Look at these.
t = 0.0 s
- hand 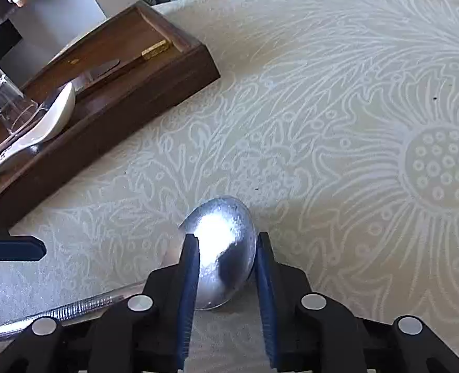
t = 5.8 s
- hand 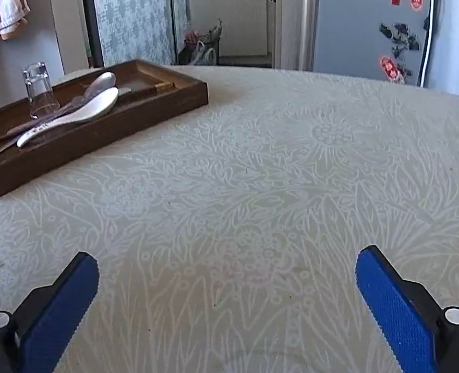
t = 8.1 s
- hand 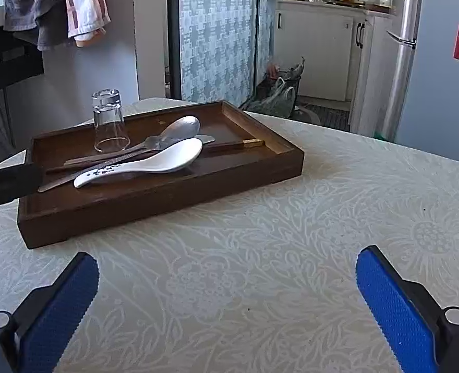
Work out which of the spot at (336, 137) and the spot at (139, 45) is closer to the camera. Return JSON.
{"value": "spot at (336, 137)"}
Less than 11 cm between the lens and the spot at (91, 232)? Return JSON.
{"value": false}
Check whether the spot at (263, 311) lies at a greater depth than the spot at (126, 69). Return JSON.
{"value": false}
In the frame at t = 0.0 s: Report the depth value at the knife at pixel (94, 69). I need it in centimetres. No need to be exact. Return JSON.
{"value_cm": 26}
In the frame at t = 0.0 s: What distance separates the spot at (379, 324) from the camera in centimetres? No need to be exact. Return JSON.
{"value_cm": 7}
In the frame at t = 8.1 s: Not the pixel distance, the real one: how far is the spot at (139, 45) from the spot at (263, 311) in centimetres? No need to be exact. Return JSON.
{"value_cm": 71}
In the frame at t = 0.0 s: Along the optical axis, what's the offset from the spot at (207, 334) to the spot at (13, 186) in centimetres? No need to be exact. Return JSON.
{"value_cm": 7}
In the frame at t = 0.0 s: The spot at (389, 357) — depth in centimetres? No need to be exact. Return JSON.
{"value_cm": 6}
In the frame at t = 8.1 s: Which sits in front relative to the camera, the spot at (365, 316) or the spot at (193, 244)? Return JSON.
{"value": "spot at (365, 316)"}
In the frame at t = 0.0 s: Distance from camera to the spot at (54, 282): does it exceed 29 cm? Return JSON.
{"value": false}
